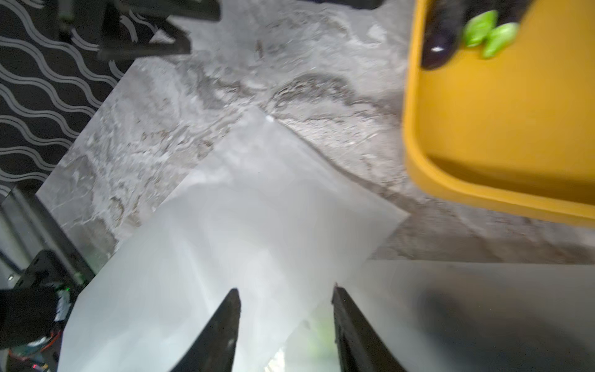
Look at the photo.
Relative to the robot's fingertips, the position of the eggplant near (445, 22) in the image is higher.
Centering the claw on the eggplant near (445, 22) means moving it 6.9 inches right and 5.2 inches up.
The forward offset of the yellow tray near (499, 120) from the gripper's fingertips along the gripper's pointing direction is 6.6 inches.
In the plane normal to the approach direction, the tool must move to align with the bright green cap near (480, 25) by 8.2 inches right and 5.1 inches up.
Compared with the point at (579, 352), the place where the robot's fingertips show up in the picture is higher.
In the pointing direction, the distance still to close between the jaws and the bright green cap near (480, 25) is 8.4 inches.
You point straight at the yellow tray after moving 8.9 inches right and 1.7 inches up.
